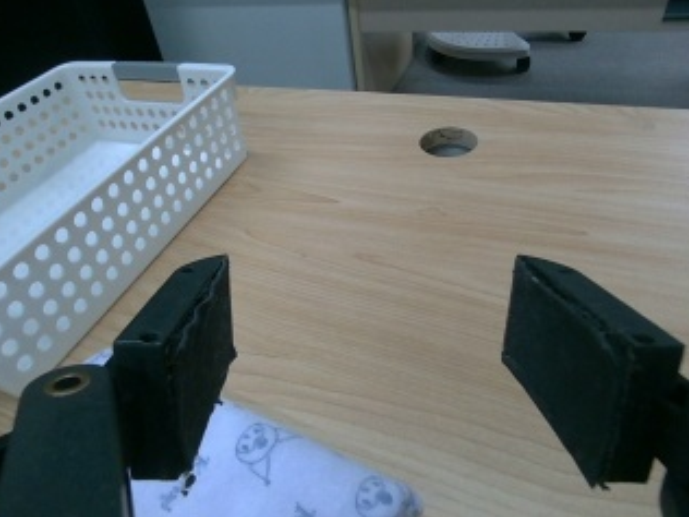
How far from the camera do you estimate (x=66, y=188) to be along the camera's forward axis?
0.438m

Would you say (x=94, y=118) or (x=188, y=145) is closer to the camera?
(x=188, y=145)

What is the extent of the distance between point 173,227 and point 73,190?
15.0 centimetres

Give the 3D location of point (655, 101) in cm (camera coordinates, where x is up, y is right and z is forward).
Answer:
(49.0, 96.8, 149.9)

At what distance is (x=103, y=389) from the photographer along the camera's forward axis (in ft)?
0.204

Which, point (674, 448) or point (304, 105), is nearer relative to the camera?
point (674, 448)

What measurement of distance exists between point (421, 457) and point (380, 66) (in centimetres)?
159.2

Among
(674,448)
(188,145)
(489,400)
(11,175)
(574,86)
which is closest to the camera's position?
(674,448)

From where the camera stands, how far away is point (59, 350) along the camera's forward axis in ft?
0.924

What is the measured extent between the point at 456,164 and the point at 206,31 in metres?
1.395

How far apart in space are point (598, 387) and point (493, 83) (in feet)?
6.007

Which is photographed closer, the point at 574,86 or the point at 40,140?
the point at 40,140

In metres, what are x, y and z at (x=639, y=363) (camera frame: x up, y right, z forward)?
(-0.014, 0.040, 0.065)

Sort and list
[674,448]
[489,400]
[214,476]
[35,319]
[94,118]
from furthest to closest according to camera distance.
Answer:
[94,118] > [35,319] > [489,400] > [214,476] > [674,448]

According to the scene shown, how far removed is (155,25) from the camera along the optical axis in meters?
1.520

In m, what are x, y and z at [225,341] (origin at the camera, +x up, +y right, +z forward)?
(-0.016, -0.023, 0.093)

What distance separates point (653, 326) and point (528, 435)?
174 millimetres

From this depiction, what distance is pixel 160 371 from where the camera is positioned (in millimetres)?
66

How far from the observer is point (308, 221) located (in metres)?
0.359

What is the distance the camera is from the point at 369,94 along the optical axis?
0.502m

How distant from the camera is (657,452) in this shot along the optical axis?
6.9 centimetres

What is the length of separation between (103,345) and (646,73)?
1.908 m

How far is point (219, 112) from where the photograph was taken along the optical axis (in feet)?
1.232
